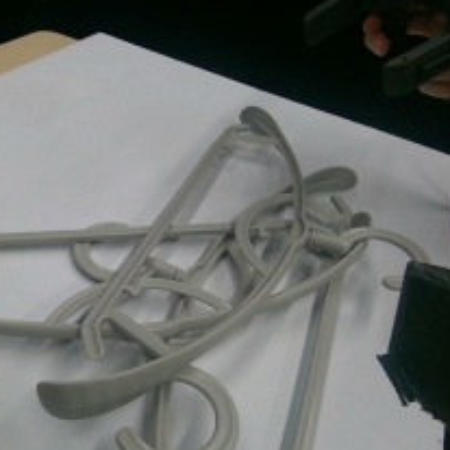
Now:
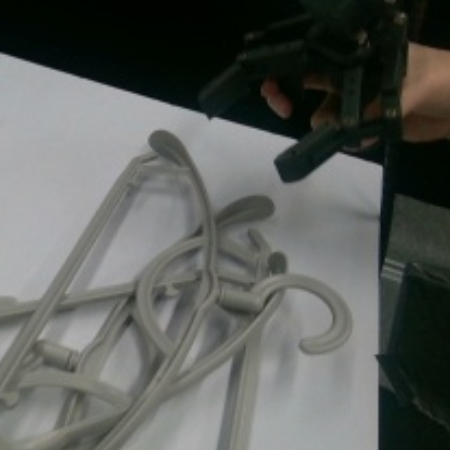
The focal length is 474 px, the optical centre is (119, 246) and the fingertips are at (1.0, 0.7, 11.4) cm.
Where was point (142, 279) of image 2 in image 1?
[239, 220]
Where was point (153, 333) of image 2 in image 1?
[251, 259]
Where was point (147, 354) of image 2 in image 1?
[241, 280]
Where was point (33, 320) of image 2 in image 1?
[146, 241]
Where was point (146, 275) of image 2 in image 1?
[243, 217]
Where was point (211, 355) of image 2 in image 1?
[301, 283]
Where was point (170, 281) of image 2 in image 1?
[263, 225]
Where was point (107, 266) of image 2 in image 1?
[204, 210]
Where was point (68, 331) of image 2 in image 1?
[173, 255]
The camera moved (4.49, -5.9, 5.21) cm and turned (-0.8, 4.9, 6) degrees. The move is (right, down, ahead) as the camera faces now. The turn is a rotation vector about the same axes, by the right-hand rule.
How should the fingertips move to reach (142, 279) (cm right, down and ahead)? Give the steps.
Same point in image 1: (239, 220)
Lens distortion: small
Without the rotation = (239, 220) rotated by (0.8, -4.9, -6) degrees = (193, 204)
Disparity in y = 204 - 279 = -75 px
Pixels from centre = 204 - 246 = -42 px
Depth = (focal length * move down - pixels from centre * move ahead) / disparity = (474 * (-5.9) - (-42) * 5.21) / (-75) = (-2796.6 - (-218.82)) / (-75) = -2577.78 / (-75) = 34.4 cm
Right of the camera = (x - centre x) * depth / focal length = (142 - 119) * 34.4 / 474 = 1.7 cm
Down from the camera = (y - centre y) * depth / focal length = (279 - 246) * 34.4 / 474 = 2.4 cm
From the fingertips = (right, down, depth) - fingertips = (1.7, 2.4, 34.4) - (1.0, 0.7, 11.4) = (0.7, 1.7, 23.0) cm
Would the fingertips close on that exact spot? no
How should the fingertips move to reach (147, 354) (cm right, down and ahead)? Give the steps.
Same point in image 1: (241, 280)
Lens distortion: small
Without the rotation = (241, 280) rotated by (0.8, -4.9, -6) degrees = (201, 262)
Disparity in y = 262 - 354 = -92 px
Pixels from centre = 262 - 246 = 16 px
Depth = (focal length * move down - pixels from centre * move ahead) / disparity = (474 * (-5.9) - 16 * 5.21) / (-92) = (-2796.6 - 83.36) / (-92) = -2879.96 / (-92) = 31.3 cm
Right of the camera = (x - centre x) * depth / focal length = (147 - 119) * 31.3 / 474 = 1.8 cm
Down from the camera = (y - centre y) * depth / focal length = (354 - 246) * 31.3 / 474 = 7.1 cm
From the fingertips = (right, down, depth) - fingertips = (1.8, 7.1, 31.3) - (1.0, 0.7, 11.4) = (0.8, 6.4, 19.9) cm
Would the fingertips close on that exact spot? no
